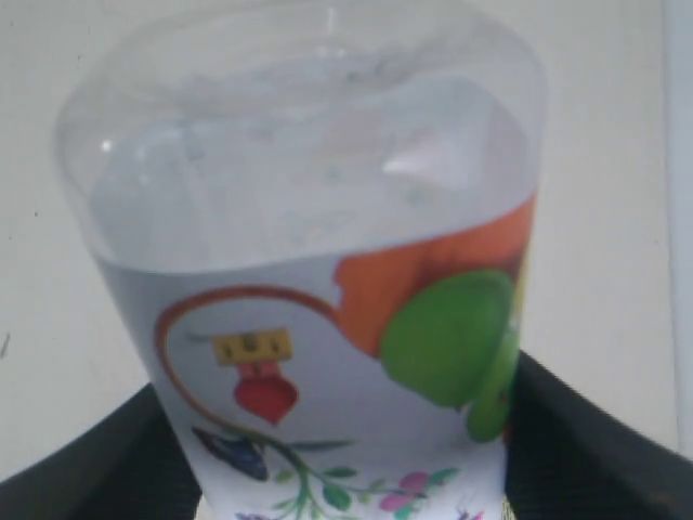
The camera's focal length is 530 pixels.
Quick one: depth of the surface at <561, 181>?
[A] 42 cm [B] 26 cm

[A] 42 cm

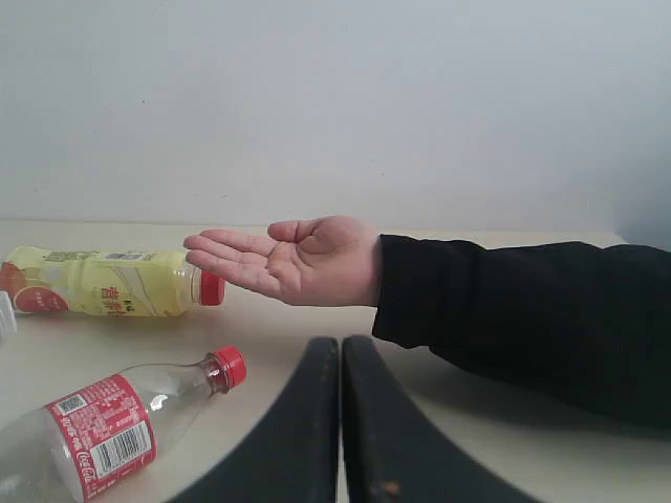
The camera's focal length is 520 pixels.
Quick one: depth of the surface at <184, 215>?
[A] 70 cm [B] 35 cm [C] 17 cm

[A] 70 cm

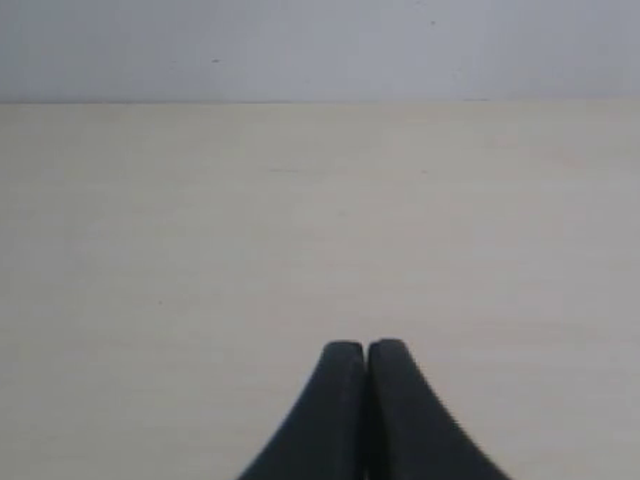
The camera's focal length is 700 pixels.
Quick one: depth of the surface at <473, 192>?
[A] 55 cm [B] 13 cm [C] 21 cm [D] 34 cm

[A] 55 cm

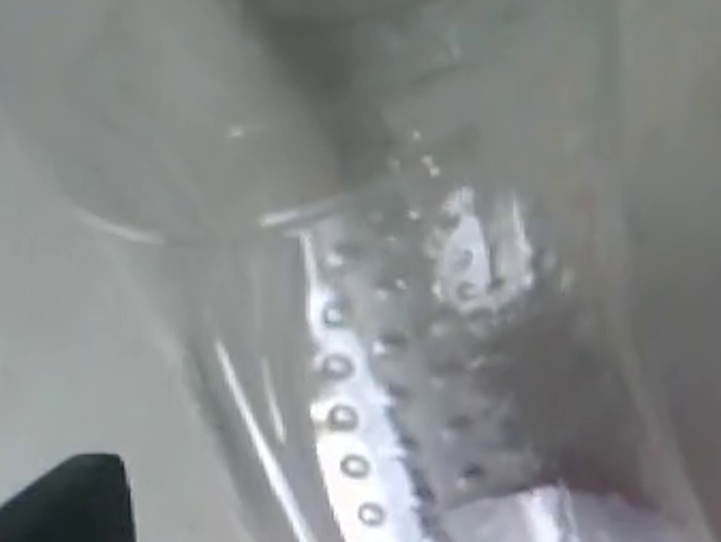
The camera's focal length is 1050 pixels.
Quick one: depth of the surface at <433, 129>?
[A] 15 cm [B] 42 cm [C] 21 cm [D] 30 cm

[A] 15 cm

